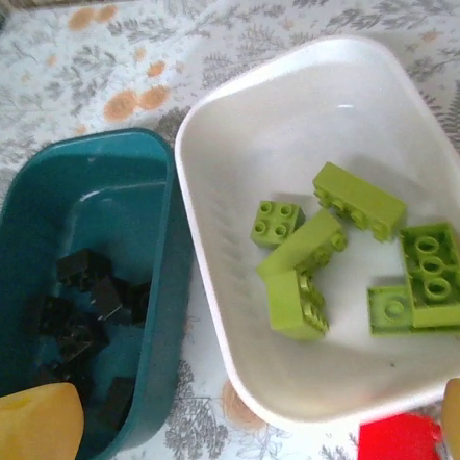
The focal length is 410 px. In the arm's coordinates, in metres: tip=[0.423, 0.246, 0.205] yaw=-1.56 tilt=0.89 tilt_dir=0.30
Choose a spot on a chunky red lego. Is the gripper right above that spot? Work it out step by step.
Chunky red lego: at (395, 444)
Spot straight below the gripper: (342, 410)
Gap right in the picture ~ 0.022 m
Gap up in the picture ~ -0.017 m
Picture right, in the arm's axes = (cos(yaw), sin(yaw)) = (cos(-1.56), sin(-1.56)) = (0.011, -1.000)
Picture up, in the arm's axes = (-sin(yaw), cos(yaw)) = (1.000, 0.011)
Move = gap right * picture right + gap up * picture up = 0.022 * (0.011, -1.000) + (-0.017) * (1.000, 0.011) = (-0.017, -0.022) m
New position = tip + move = (0.423, 0.246) + (-0.017, -0.022) = (0.406, 0.224) m
Length of the move = sqrt((-0.017)**2 + (-0.022)**2) = 0.028 m
Lined up (within 0.02 m)? 0.028 >= 0.02, so no
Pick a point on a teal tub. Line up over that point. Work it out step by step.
Teal tub: at (100, 193)
Spot straight below the gripper: (342, 410)
Gap right in the picture ~ -0.218 m
Gap up in the picture ~ 0.197 m
Picture right, in the arm's axes = (cos(yaw), sin(yaw)) = (cos(-1.56), sin(-1.56)) = (0.011, -1.000)
Picture up, in the arm's axes = (-sin(yaw), cos(yaw)) = (1.000, 0.011)
Move = gap right * picture right + gap up * picture up = -0.218 * (0.011, -1.000) + 0.197 * (1.000, 0.011) = (0.195, 0.220) m
New position = tip + move = (0.423, 0.246) + (0.195, 0.220) = (0.618, 0.466) m
Length of the move = sqrt(0.195**2 + 0.220**2) = 0.294 m
Lined up already (within 0.02 m)? 0.294 >= 0.02, so no
